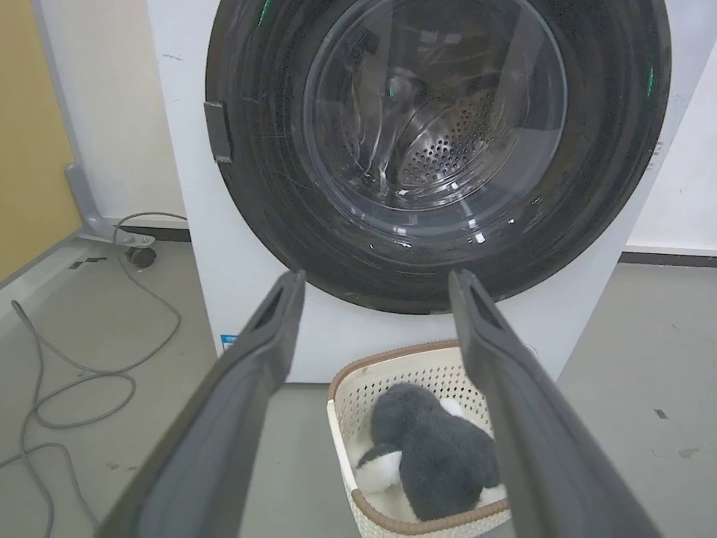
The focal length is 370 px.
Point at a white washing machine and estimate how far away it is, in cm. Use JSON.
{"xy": [418, 137], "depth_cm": 48.2}
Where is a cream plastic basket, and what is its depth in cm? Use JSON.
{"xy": [425, 365], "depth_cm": 59.3}
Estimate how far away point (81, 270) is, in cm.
93.6
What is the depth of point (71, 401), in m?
0.615
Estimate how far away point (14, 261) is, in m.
0.767
